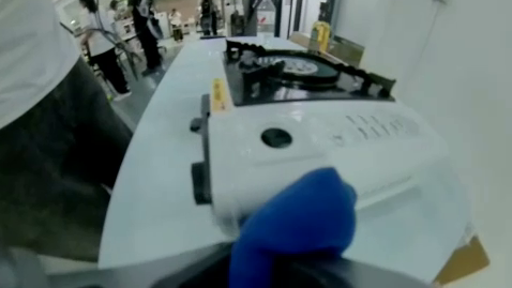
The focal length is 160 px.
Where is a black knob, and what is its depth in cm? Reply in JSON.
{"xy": [276, 136], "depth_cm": 11.0}
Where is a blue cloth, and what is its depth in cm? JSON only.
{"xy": [291, 216], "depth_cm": 7.9}
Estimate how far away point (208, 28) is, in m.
3.647
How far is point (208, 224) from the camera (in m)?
0.151
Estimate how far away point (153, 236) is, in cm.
13.9
